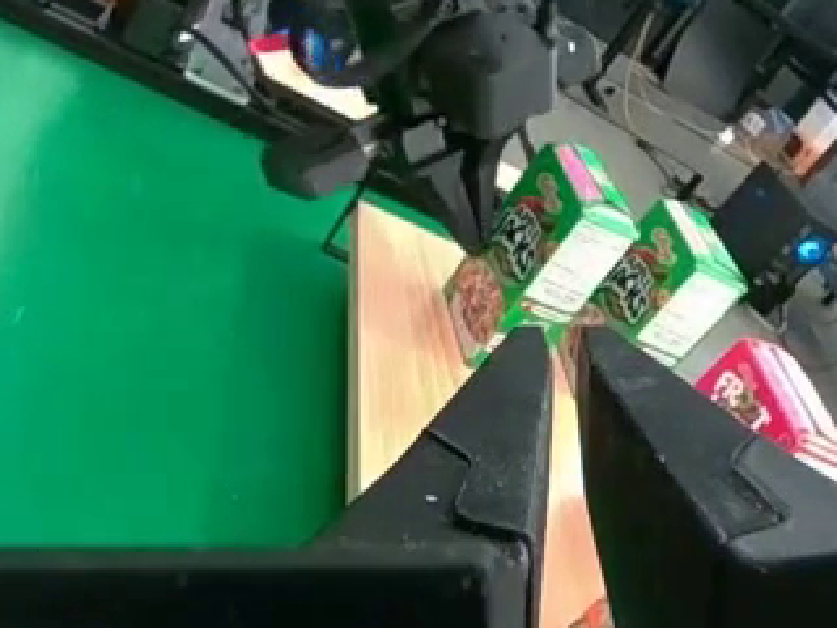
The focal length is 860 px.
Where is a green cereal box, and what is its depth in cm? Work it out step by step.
Pixel: (563, 234)
Edge pixels: (470, 363), (603, 171)
Size in pixels = sqrt((603 - 470)**2 + (363 - 171)**2) = 234 px
True size ~ 13.5 cm
Depth = focal length * true size / size in pixels = 860 * 13.5 / 234 = 49.6 cm
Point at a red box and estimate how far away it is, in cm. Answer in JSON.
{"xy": [754, 380], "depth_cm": 41.6}
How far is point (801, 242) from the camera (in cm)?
345.6
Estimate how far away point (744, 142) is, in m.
5.02
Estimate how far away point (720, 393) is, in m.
0.43
